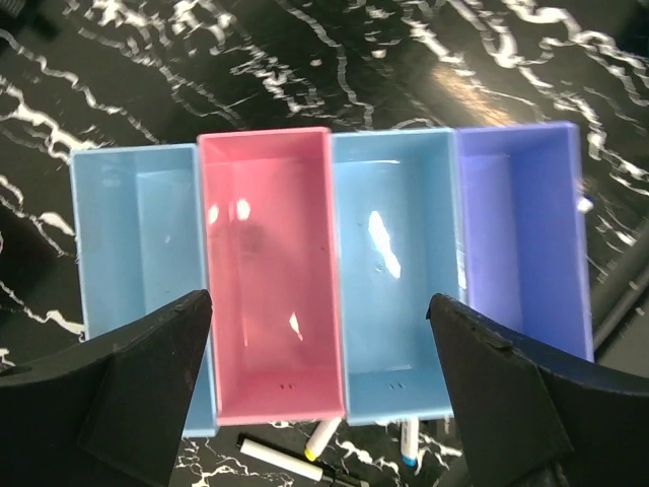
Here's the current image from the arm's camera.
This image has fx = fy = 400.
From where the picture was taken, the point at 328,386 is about 10.3in away.
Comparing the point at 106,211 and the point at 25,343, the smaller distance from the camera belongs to the point at 106,211.
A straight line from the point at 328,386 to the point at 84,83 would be 10.9in long.
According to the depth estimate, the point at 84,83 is 11.3in from the camera.
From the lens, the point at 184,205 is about 11.5in away.
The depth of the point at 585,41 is 12.3in.
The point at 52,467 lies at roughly 2.6in from the camera.
